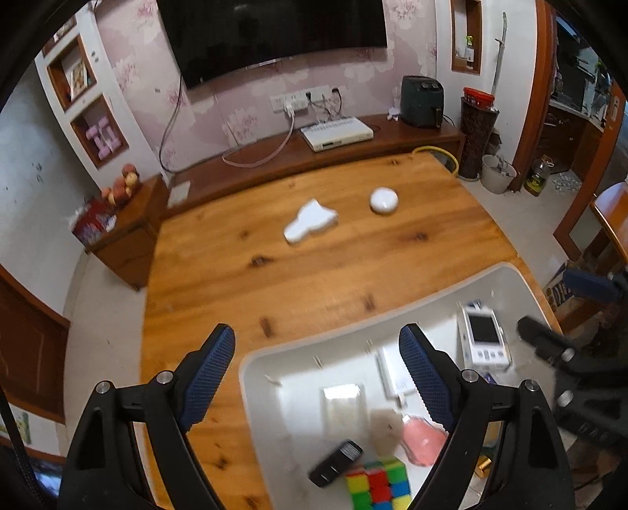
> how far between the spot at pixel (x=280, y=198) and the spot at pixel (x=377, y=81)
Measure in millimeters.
1199 mm.
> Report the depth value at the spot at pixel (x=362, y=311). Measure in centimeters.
29.4 cm.
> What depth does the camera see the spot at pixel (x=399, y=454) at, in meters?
0.186 m.
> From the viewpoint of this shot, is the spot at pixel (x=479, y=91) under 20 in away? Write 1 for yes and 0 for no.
0
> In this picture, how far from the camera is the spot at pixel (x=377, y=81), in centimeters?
106.9 cm.
